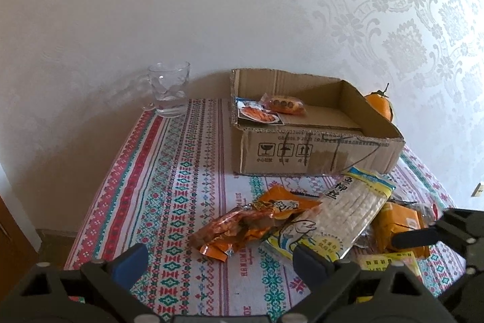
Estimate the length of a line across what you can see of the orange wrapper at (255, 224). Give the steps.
Physical size ≈ 3.7 cm
Edges: (244, 206), (263, 237)
Size in the image = √((263 - 244)² + (237 - 206)²) = 36 px
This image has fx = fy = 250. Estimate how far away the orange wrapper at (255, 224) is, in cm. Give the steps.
Depth = focal length × physical size / size in the image = 250 × 3.7 / 36 = 25.7 cm
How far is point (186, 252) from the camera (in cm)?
23.6
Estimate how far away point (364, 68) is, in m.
0.45
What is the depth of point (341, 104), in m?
0.48
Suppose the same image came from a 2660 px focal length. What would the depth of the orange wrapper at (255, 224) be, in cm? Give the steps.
Depth = focal length × physical size / size in the image = 2660 × 3.7 / 36 = 273.4 cm
